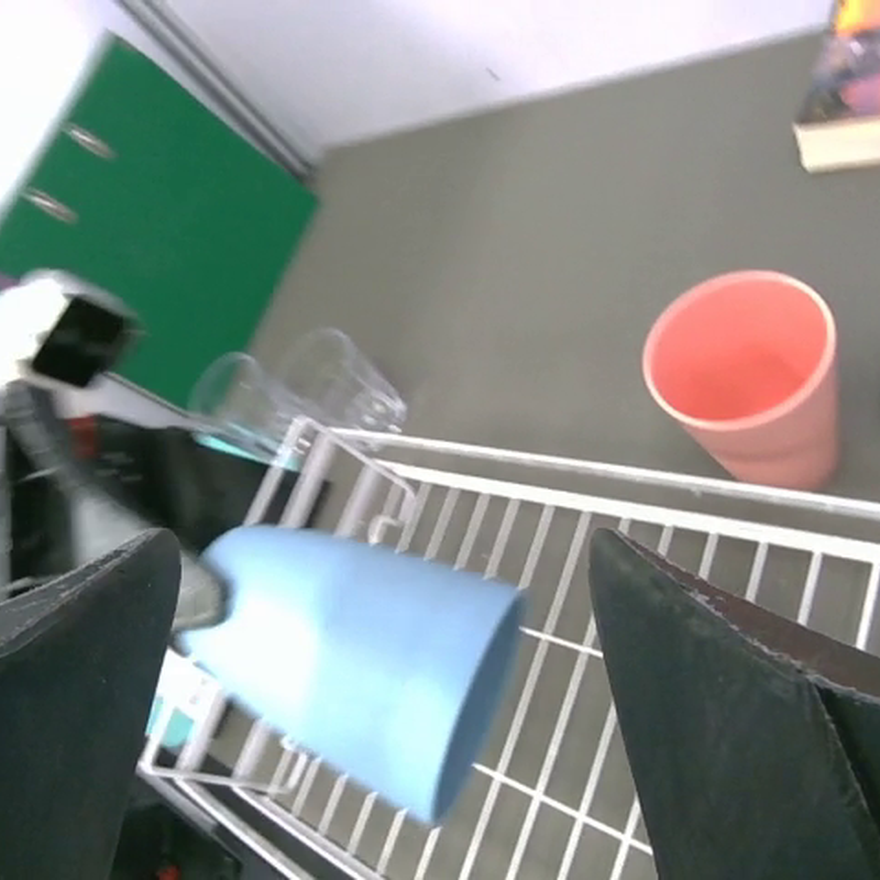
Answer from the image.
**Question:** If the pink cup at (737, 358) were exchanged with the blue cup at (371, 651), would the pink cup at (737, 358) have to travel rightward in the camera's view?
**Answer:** no

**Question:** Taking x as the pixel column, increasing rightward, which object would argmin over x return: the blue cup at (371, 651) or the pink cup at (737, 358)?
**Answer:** the blue cup

